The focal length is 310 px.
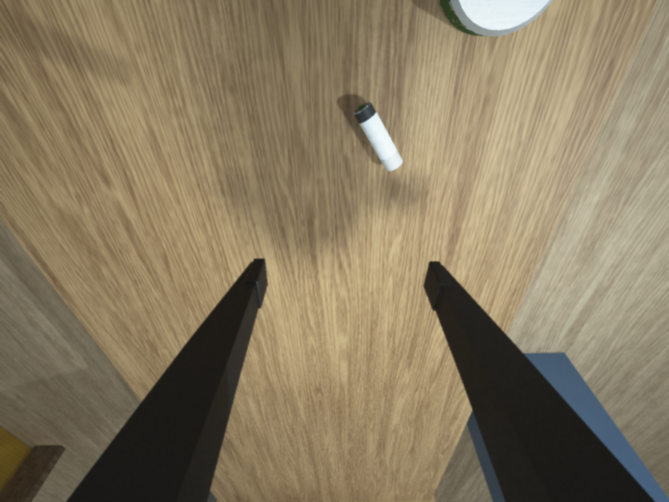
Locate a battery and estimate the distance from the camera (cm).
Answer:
[378, 136], 28.6 cm

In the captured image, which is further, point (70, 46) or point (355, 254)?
point (355, 254)

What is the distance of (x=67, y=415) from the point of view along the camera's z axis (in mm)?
2085

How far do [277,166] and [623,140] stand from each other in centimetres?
126.9

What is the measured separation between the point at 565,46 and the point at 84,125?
17.44 inches

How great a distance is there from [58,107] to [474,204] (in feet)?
1.412

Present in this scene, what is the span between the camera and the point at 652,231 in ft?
4.037

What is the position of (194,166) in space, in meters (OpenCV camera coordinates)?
(-0.147, -0.088, 0.321)

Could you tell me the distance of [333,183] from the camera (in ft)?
1.092

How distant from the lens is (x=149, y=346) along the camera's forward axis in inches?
19.54

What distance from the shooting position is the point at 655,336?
1.609 metres

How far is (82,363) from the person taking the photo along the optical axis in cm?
173.8

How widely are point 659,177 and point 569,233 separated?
32.2 centimetres

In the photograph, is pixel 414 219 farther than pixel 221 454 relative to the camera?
No

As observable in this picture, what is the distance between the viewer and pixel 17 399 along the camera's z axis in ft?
6.444

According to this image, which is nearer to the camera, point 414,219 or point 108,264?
point 414,219

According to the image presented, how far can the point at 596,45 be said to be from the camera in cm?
26.0

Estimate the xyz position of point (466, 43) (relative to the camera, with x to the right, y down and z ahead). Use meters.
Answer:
(0.112, -0.175, 0.259)
